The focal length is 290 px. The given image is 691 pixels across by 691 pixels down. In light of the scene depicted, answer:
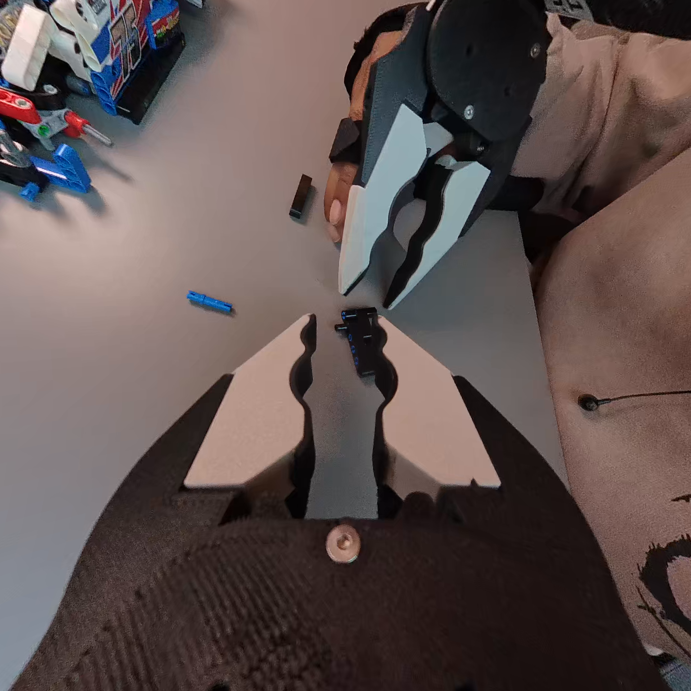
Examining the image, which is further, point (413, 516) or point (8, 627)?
point (8, 627)

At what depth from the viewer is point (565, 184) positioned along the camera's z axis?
1.023ft

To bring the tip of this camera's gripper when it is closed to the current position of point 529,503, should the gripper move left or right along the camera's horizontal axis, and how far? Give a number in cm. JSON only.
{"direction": "right", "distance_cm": 3.8}

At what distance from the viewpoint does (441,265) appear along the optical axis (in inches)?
9.81

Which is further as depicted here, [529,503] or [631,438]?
[631,438]

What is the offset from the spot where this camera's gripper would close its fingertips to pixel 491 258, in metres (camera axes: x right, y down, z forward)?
(0.139, -0.069, 0.123)

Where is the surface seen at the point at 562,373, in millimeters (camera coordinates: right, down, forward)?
(185, 24, 248)

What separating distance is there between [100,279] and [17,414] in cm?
7.3

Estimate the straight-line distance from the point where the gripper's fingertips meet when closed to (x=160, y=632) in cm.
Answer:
12.7

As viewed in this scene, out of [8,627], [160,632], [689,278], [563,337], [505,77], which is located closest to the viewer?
[160,632]

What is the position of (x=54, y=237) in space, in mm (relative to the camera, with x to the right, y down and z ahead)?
(-154, -57, 153)

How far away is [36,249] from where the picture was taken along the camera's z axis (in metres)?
0.15

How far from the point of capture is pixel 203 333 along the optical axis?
0.17 m

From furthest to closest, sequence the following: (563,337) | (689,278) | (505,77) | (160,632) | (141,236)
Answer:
(563,337), (689,278), (141,236), (505,77), (160,632)

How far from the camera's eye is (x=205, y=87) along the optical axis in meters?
0.22

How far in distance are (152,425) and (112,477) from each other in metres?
0.03

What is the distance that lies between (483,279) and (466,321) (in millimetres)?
53

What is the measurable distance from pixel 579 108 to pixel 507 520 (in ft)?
1.16

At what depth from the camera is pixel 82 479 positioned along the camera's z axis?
0.420ft

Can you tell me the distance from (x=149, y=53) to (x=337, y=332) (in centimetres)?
23.7

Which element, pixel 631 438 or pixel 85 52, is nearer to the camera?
pixel 85 52

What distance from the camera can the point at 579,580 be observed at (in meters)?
0.05

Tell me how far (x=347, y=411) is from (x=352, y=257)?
95 mm

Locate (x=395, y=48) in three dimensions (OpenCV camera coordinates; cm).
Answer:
(2.2, -13.3, 13.0)

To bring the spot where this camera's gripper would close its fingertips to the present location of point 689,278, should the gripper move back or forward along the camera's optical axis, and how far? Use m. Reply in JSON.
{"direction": "forward", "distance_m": 0.044}

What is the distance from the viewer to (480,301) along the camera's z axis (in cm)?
25.2

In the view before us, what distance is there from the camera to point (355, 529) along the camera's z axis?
2.05 inches
